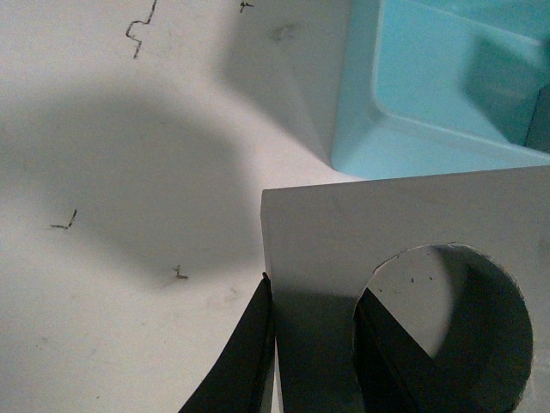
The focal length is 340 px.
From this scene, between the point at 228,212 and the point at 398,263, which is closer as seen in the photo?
the point at 398,263

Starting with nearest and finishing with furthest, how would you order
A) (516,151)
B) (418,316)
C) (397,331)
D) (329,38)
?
(397,331) < (418,316) < (516,151) < (329,38)

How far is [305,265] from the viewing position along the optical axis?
90mm

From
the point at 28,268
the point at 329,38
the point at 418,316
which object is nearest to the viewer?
the point at 418,316

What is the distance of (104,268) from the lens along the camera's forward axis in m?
0.240

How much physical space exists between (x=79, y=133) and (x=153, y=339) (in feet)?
0.546

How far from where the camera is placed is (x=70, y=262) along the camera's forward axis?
0.237m

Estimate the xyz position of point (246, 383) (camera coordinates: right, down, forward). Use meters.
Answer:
(-0.005, 0.032, 0.063)

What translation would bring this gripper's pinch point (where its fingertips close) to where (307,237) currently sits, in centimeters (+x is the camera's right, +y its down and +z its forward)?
(0.0, -1.4, -1.0)

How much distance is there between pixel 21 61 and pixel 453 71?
1.294 feet

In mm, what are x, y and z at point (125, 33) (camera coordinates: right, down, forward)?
(-131, -156, 297)

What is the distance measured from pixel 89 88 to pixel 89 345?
0.198 m

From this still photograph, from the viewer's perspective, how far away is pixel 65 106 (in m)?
0.270

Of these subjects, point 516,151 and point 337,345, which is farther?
point 516,151

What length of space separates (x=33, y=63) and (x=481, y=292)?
34.3 cm

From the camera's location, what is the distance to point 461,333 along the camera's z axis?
0.106m

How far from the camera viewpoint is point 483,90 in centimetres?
34.7

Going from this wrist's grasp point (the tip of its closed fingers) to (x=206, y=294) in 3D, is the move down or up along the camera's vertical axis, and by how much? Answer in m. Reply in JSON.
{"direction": "down", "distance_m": 0.038}

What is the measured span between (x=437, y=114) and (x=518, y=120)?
0.293 ft

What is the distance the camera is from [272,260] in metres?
0.091

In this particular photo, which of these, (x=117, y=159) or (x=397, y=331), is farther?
(x=117, y=159)

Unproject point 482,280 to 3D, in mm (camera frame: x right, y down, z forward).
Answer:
(64, 21, 105)

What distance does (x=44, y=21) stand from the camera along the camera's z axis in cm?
28.8

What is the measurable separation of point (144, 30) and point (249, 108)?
118 millimetres

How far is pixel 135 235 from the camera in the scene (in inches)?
9.84

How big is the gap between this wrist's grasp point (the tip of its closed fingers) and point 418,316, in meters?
0.038

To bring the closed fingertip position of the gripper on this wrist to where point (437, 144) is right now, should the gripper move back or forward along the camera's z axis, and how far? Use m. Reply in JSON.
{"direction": "forward", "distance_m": 0.105}
